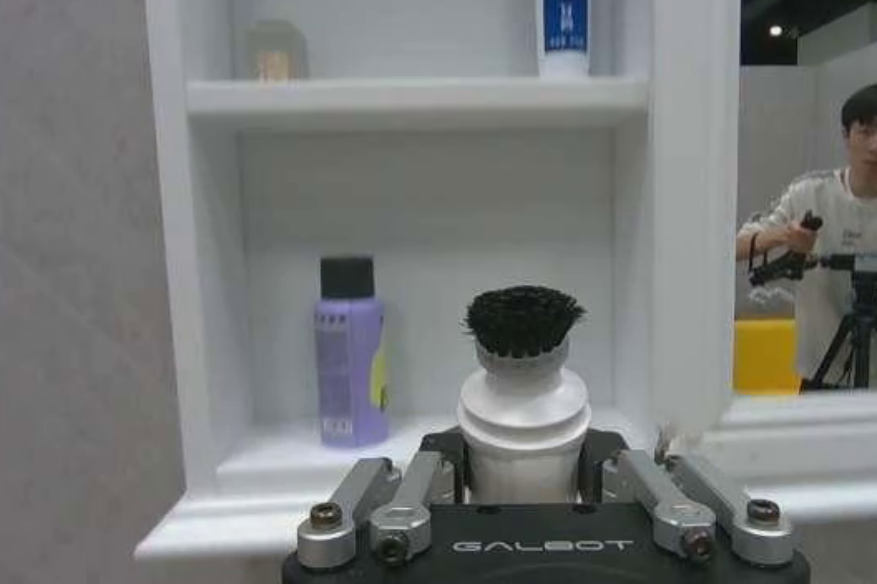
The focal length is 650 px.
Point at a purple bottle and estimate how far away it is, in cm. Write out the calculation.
Position in the image: (349, 354)
Endpoints: (345, 256), (356, 446)
Apparent size = sqrt((356 - 345)^2 + (446 - 256)^2) = 190 px
True size: about 12.0 cm
Depth = focal length * true size / apparent size = 650 * 12.0 / 190 = 41.1 cm
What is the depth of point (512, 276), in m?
0.481
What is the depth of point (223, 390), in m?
0.404
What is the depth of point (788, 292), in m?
0.424
